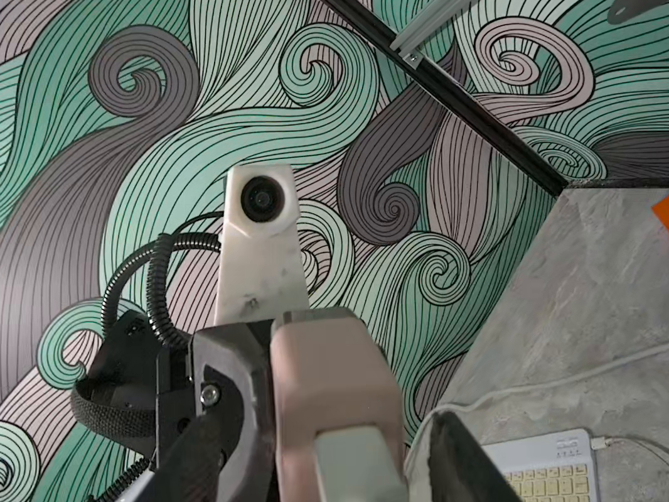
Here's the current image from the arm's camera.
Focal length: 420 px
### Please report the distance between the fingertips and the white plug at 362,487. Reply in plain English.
From the fingertips, the distance to the white plug at 362,487 comes to 2 centimeters.

